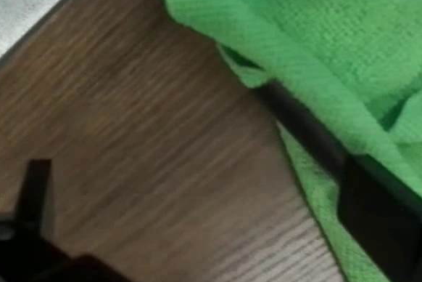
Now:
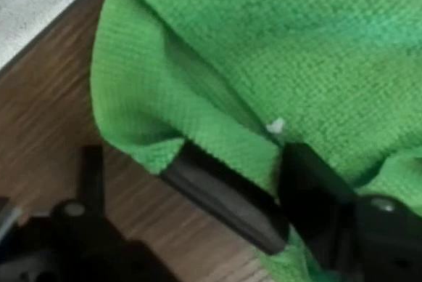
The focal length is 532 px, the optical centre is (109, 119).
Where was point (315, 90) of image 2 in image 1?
[337, 31]
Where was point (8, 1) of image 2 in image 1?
out of view
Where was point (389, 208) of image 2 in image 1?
on the gripper
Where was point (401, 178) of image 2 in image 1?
out of view
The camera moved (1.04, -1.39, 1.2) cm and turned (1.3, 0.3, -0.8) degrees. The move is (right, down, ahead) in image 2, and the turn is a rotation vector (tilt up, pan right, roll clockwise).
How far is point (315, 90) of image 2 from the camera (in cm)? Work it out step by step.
In image 1: (337, 31)
Lens distortion: small
Corrected for the turn = (337, 31) rotated by (-1.3, -0.3, 0.8) degrees = (334, 47)
Disparity in y = 47 - 90 = -43 px
Pixels from centre = 47 - 119 = -72 px
Depth = (focal length * move down - pixels from centre * move ahead) / disparity = (532 * (-1.39) - (-72) * 1.2) / (-43) = (-739.48 - (-86.4)) / (-43) = -653.08 / (-43) = 15.2 cm
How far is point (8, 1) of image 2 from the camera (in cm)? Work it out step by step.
In image 1: out of view, so can't triangulate
Depth by eye ≈ 87.8 cm
